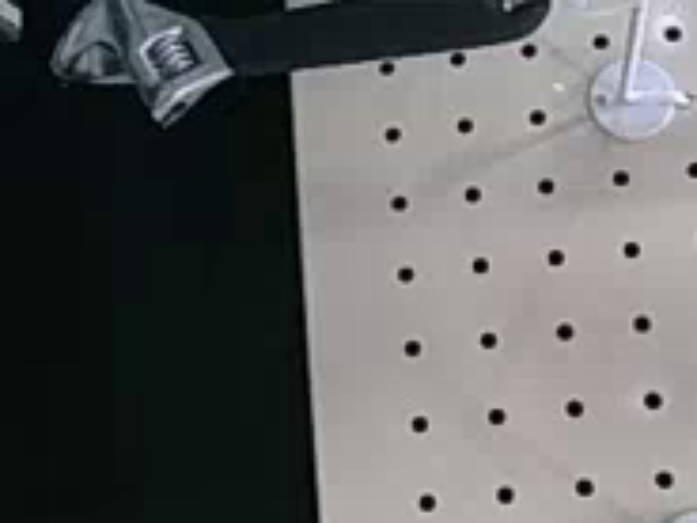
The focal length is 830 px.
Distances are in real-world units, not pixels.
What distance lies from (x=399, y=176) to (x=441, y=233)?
0.029 meters

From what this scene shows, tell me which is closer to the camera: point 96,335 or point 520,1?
point 520,1

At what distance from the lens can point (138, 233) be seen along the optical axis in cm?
40.0

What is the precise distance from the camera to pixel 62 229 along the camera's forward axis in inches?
16.64

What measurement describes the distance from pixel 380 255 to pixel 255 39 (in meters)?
0.102

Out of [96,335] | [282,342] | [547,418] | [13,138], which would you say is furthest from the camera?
[13,138]

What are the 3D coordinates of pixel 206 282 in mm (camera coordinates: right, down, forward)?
(-63, 10, 379)

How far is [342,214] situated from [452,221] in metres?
0.044

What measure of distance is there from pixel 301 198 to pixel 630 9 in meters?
0.153

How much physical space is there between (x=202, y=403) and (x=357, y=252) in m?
0.101

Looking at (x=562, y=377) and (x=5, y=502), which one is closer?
(x=562, y=377)

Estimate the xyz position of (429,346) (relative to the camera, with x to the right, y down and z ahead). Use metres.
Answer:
(0.032, 0.033, 0.312)

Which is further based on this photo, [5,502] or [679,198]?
[5,502]

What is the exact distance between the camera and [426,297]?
1.040ft

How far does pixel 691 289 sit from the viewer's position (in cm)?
30.2

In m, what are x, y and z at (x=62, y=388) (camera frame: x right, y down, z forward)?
(-0.134, 0.061, 0.396)

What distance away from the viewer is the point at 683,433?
289mm

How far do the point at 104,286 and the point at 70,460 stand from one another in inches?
3.25

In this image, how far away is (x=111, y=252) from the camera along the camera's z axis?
1.326 feet

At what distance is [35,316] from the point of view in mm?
416

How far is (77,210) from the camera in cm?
42.3

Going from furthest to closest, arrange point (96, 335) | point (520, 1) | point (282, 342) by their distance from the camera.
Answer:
1. point (96, 335)
2. point (282, 342)
3. point (520, 1)

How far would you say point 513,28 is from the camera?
9.70 inches
